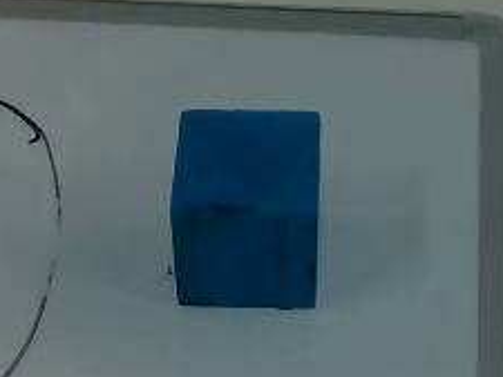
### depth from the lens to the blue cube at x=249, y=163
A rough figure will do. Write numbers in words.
forty-five centimetres

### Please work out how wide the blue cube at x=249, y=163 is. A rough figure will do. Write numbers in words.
five centimetres

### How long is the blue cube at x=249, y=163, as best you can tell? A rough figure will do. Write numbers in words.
seven centimetres

